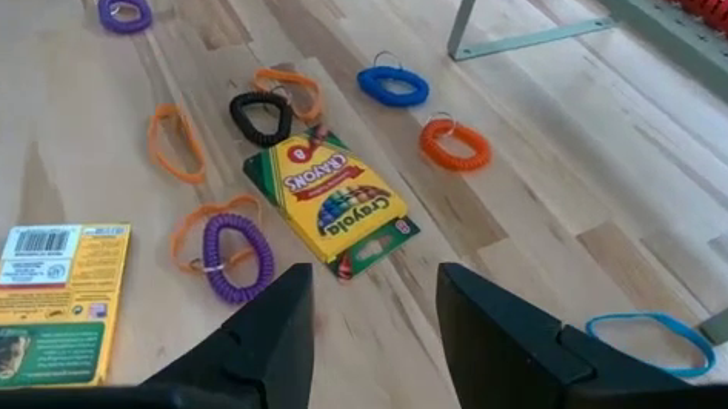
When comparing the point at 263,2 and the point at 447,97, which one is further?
the point at 263,2

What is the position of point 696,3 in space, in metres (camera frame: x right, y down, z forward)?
(0.191, -0.116, 0.290)

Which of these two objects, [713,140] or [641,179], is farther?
[713,140]

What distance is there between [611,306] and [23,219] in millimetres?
384

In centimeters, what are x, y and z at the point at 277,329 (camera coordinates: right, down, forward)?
(-1.3, 1.8, 7.2)

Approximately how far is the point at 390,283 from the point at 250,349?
0.256m

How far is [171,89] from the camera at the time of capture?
0.397 meters

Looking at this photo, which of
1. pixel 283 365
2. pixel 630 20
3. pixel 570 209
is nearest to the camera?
pixel 283 365

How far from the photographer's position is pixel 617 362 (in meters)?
0.066

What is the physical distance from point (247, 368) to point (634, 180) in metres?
0.413

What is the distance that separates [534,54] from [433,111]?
147 mm

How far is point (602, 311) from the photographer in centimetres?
32.7

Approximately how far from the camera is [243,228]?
310 mm

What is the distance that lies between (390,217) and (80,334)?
198 millimetres

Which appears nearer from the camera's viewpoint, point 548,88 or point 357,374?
point 357,374

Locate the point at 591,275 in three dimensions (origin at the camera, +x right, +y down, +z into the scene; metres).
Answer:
(0.153, 0.048, 0.342)

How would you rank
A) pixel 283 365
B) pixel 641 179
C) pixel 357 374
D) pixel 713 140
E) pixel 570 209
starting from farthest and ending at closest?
pixel 713 140, pixel 641 179, pixel 570 209, pixel 357 374, pixel 283 365

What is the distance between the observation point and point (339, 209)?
334 millimetres

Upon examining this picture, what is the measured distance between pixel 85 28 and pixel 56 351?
0.307m

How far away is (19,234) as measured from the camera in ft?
0.950

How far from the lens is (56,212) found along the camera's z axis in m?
0.314

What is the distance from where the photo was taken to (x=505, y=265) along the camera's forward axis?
13.30 inches

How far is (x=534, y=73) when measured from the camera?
0.474m
